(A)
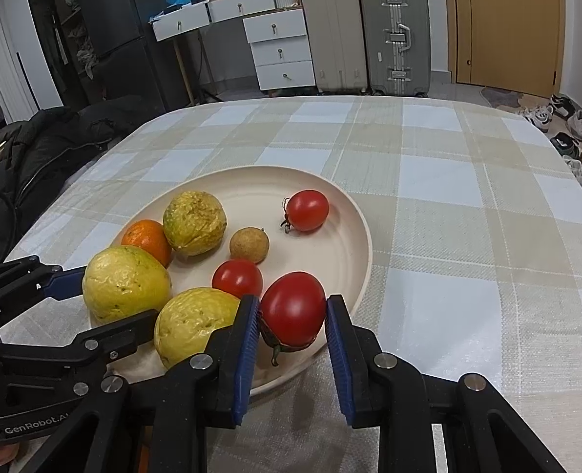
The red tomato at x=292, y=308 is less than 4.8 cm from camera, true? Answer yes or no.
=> no
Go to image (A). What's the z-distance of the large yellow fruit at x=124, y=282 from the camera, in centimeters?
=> 15.1 cm
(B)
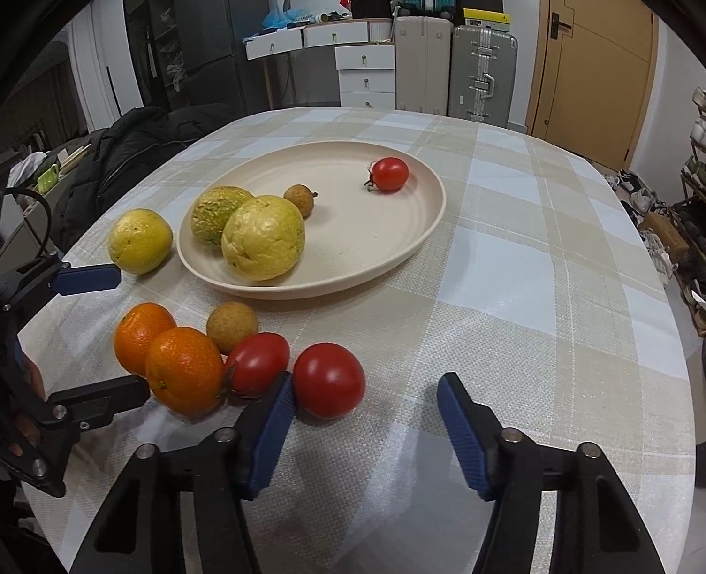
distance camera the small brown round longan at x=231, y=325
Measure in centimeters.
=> 13.0 cm
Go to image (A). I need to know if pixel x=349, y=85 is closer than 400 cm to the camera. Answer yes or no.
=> yes
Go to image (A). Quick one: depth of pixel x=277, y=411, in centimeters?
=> 13.6 cm
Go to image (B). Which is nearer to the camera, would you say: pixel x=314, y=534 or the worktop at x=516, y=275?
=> pixel x=314, y=534
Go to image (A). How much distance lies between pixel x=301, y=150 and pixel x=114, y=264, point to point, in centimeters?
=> 23.4 cm
